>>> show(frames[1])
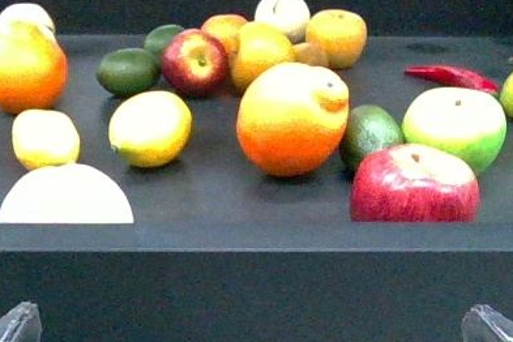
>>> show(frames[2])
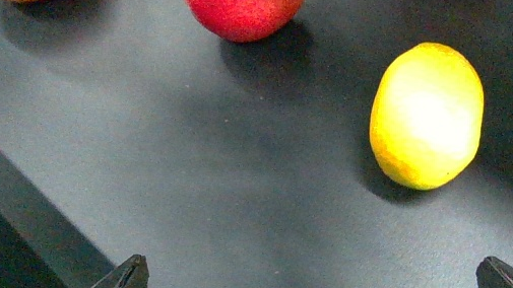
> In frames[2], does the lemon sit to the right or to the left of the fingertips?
right
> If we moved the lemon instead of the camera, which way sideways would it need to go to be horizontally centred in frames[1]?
right
